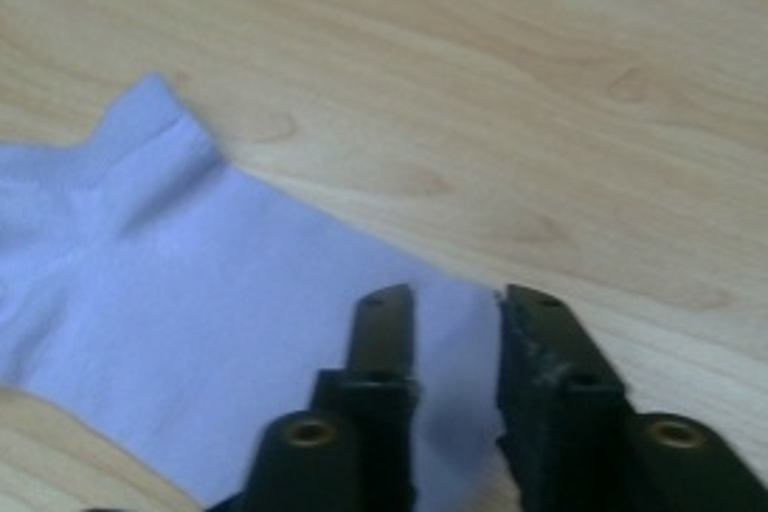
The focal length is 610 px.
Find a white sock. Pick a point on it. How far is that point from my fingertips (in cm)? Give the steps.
Where the fingertips would meet: at (444, 347), depth ≈ 11.2 cm
White sock: at (122, 279), depth ≈ 17.1 cm
Ahead = object depth − fingertip depth = 17.1 − 11.2 = 5.9 cm
Right of the fingertips ≈ -8.5 cm
Down from the fingertips ≈ -1.5 cm
Distance = √(ahead² + right² + down²) = √(5.9² + (-8.5)² + (-1.5)²) = 10.5 cm
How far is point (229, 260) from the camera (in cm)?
17.3
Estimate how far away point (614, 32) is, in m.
0.199
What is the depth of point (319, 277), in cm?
17.1
